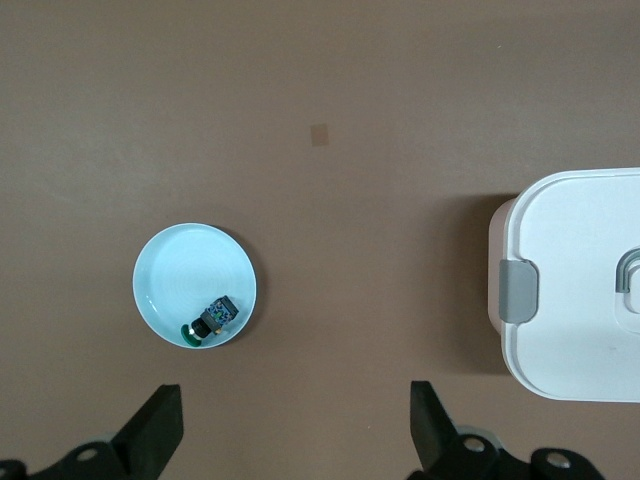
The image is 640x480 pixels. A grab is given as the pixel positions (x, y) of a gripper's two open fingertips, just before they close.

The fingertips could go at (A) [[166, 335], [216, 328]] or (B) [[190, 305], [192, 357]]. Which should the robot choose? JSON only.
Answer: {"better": "B", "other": "too_narrow"}

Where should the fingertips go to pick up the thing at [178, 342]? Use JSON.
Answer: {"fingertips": [[204, 299], [228, 345]]}

